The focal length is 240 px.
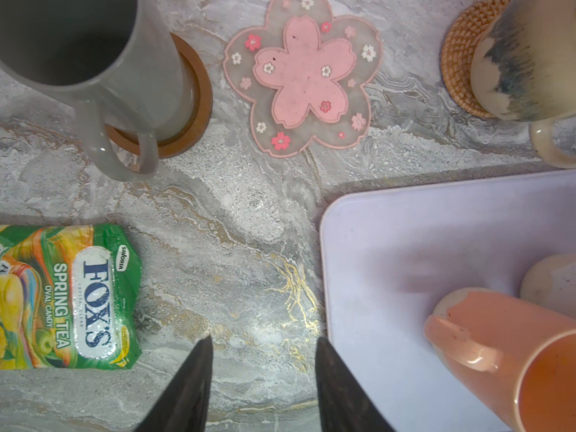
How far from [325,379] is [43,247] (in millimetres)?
258

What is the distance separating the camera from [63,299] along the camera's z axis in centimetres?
19.7

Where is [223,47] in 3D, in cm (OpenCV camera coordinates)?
(-6.3, -15.3, 22.7)

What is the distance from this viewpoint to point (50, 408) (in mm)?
225

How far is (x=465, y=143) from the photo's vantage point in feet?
0.885

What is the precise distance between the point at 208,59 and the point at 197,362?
9.60 inches

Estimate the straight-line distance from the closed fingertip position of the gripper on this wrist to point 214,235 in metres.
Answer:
0.160

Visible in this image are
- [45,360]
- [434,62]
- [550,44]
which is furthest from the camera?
[434,62]

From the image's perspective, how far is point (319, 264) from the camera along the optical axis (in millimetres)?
256

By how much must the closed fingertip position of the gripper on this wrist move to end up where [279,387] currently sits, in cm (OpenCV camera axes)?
(-0.1, 12.0, 16.3)

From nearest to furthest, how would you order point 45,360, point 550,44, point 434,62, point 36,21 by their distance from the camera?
point 36,21 → point 550,44 → point 45,360 → point 434,62

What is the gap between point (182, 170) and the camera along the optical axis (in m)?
0.229

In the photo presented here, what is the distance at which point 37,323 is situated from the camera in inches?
7.64

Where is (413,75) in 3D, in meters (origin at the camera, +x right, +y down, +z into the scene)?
(0.125, -0.133, 0.256)

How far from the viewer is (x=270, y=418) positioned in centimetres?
26.0

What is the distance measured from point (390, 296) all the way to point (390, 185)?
0.108m

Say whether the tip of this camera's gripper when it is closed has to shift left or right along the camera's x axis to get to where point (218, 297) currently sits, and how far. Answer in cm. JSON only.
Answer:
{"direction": "left", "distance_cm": 6.2}

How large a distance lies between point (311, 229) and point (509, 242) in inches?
8.34

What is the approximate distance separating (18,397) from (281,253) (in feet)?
0.979

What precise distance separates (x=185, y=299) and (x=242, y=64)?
0.225m

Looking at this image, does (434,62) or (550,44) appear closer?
(550,44)

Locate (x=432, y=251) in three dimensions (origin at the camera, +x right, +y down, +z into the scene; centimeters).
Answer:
(14.9, 3.4, 27.0)

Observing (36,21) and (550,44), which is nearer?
(36,21)

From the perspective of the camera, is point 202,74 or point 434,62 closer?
point 202,74

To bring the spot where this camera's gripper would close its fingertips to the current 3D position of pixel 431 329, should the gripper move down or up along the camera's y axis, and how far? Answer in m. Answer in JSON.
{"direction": "down", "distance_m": 0.037}

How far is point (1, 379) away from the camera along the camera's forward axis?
0.709 feet

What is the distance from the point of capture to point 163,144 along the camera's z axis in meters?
0.215
